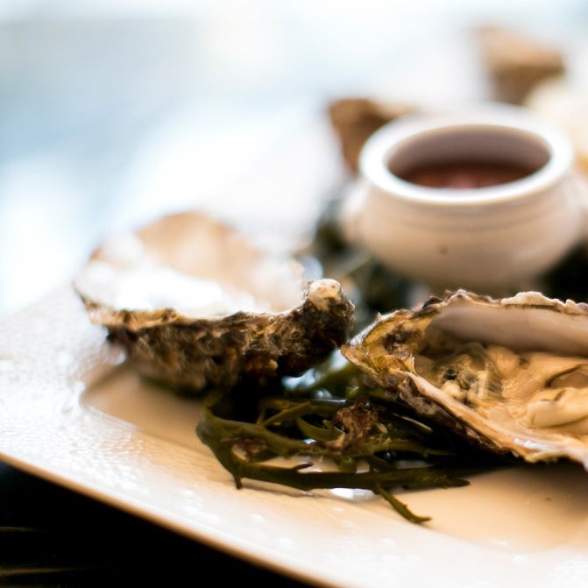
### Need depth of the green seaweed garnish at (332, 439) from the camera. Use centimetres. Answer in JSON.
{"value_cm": 30.3}

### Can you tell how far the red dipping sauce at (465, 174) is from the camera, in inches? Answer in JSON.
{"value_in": 14.5}

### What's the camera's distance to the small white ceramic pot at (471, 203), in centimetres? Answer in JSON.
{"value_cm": 34.3}

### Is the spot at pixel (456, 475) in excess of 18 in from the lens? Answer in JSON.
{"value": false}

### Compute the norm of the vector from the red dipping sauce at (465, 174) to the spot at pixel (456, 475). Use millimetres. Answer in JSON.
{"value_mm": 100}

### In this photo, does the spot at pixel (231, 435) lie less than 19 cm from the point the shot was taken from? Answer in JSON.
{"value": false}

